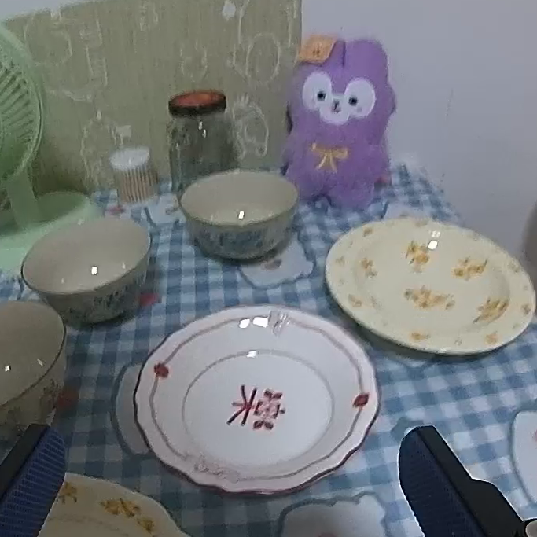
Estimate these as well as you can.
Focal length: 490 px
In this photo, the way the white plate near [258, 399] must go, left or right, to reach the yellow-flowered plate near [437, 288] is right.
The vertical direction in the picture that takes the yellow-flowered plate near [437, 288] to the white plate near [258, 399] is down.
